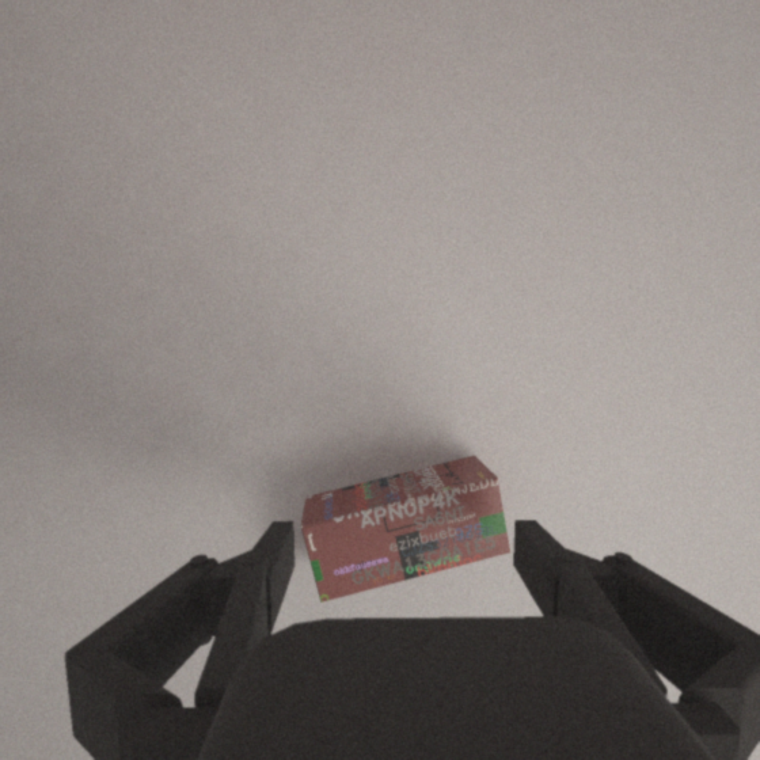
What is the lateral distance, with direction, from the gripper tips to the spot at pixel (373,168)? left 1.1 cm
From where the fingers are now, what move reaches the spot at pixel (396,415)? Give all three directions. left 0.1 cm, up 3.6 cm, forward 4.1 cm
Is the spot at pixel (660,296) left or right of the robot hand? right
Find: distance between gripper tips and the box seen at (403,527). about 1.4 cm
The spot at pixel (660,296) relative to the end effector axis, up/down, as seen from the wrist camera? up 8.8 cm
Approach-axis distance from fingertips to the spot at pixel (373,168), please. about 3.8 cm
